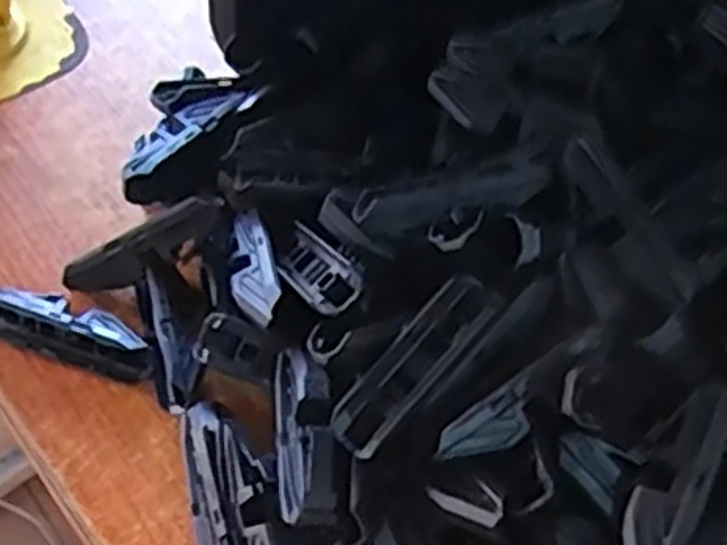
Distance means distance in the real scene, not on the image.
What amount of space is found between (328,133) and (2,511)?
0.68 m

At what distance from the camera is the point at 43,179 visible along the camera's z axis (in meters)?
0.44

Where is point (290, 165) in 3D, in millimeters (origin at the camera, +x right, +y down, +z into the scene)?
(-31, -46, 405)

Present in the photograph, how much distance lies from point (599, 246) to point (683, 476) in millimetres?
87

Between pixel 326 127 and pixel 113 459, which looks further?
pixel 326 127

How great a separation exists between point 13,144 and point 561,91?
0.26 meters

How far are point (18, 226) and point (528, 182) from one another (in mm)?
228

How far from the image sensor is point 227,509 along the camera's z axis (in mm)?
331

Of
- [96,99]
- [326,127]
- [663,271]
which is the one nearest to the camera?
[663,271]

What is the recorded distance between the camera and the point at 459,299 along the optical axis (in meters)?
0.34

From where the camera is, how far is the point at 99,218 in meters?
0.43

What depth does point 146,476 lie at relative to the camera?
362mm

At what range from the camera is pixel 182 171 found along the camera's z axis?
0.41 m

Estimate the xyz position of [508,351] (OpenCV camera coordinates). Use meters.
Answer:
(0.052, 0.028, 0.342)

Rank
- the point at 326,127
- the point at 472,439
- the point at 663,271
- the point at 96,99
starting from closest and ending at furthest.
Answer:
the point at 472,439
the point at 663,271
the point at 326,127
the point at 96,99

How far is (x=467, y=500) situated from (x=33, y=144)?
10.80 inches

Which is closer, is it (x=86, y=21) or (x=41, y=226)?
(x=41, y=226)

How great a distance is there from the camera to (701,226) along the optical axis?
0.36 metres

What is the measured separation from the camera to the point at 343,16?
0.45 m

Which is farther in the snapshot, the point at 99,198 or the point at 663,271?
the point at 99,198

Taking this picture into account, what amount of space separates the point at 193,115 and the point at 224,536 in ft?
0.62

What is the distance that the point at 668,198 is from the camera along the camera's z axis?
1.161 feet

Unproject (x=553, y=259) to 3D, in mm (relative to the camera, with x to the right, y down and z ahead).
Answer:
(68, -5, 342)
